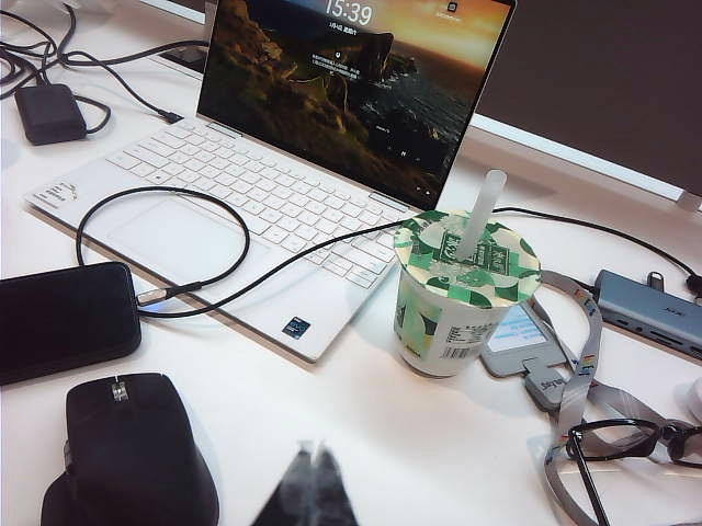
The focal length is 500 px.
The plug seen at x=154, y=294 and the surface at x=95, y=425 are 12 centimetres apart.
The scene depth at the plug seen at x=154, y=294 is 36 centimetres.
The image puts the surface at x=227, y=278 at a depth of 39 centimetres.
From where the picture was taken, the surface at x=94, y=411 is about 26 centimetres away.
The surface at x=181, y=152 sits 51 centimetres from the camera.
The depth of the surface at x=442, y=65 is 45 centimetres.
